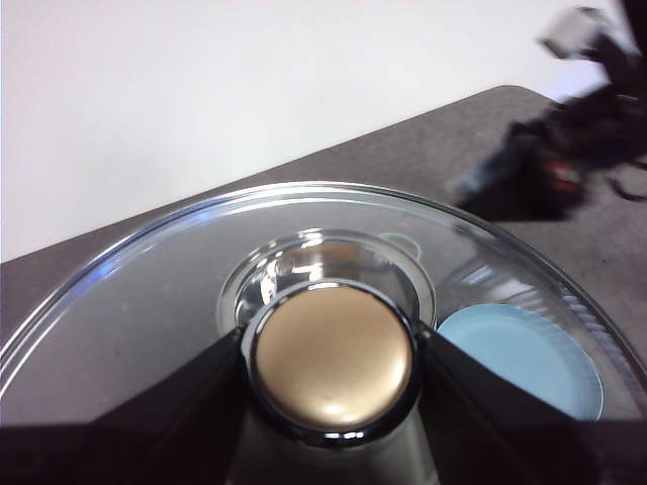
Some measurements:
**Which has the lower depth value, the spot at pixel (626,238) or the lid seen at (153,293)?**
lid seen at (153,293)

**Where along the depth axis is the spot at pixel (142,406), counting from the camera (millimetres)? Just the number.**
85

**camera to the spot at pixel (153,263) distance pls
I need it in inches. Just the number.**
7.5

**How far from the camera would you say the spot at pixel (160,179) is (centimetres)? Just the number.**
84.0

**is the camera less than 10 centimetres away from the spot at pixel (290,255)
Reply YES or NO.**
NO

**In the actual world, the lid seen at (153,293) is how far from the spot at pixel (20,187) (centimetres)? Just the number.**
68.6

